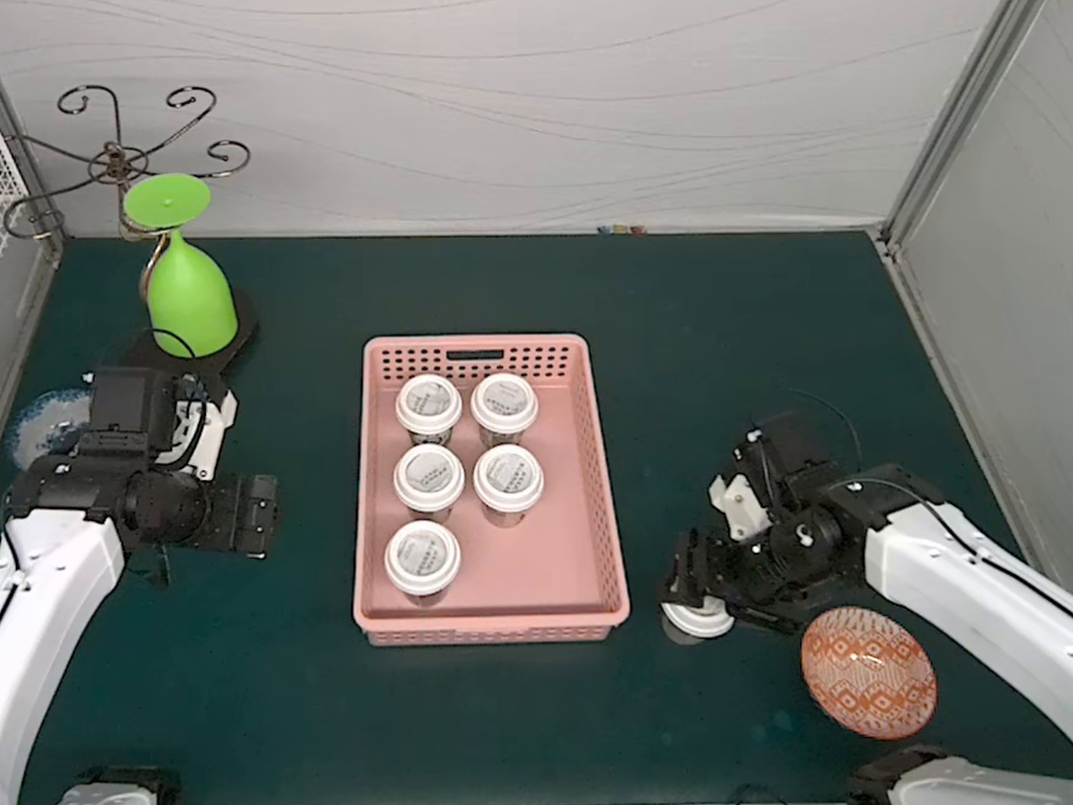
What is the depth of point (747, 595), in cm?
74.4
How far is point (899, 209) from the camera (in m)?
1.242
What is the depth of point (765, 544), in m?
0.723
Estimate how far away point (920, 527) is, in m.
0.582
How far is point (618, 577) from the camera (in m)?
0.837
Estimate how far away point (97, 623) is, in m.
0.541
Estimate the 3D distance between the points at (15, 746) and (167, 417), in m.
0.269
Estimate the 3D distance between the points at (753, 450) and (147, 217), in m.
0.549
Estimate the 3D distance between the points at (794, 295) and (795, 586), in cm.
57.2
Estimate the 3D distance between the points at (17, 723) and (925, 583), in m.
0.533
